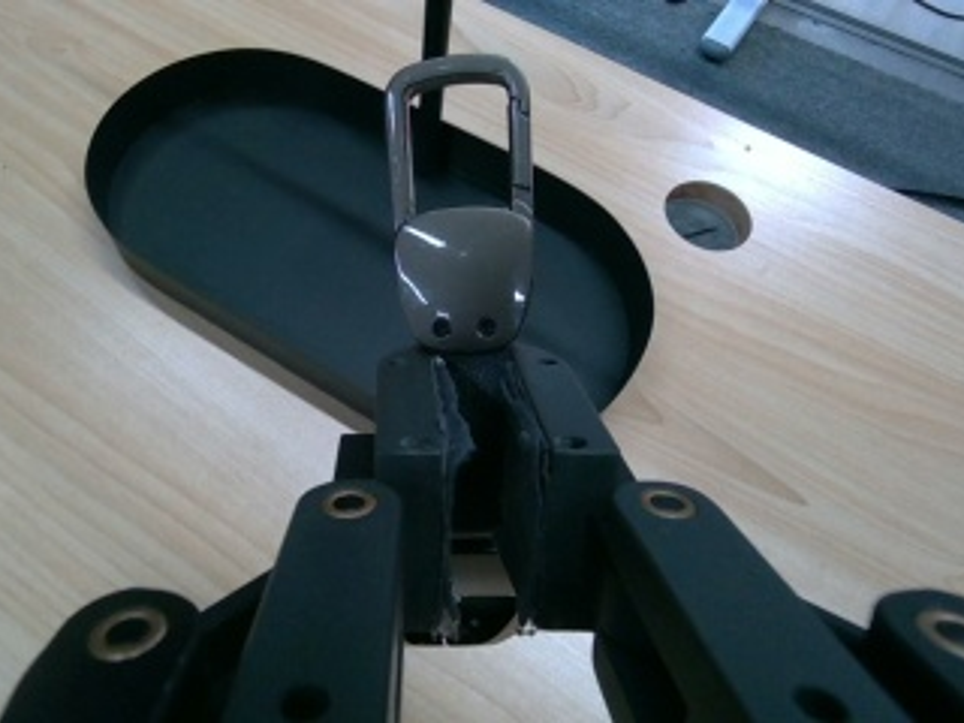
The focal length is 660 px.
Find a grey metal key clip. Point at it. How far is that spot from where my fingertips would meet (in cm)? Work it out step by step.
Where the fingertips would meet: pixel (463, 399), depth ≈ 11.2 cm
Grey metal key clip: pixel (462, 248), depth ≈ 10.9 cm
Ahead = object depth − fingertip depth = 10.9 − 11.2 = -0.3 cm
Right of the fingertips ≈ 0.0 cm
Down from the fingertips ≈ -2.5 cm
Distance = √(ahead² + right² + down²) = √((-0.3)² + 0.0² + (-2.5)²) = 2.5 cm
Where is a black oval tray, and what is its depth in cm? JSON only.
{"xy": [236, 173], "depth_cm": 36.3}
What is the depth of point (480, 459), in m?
0.10
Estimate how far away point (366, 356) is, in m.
0.32
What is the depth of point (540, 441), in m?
0.08
